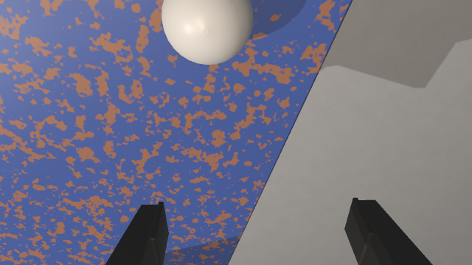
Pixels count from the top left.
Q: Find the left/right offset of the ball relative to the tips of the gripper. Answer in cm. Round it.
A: 2 centimeters to the left
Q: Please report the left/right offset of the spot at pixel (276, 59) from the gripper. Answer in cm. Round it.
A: 3 centimeters to the right
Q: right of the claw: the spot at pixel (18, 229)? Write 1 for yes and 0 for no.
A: 0
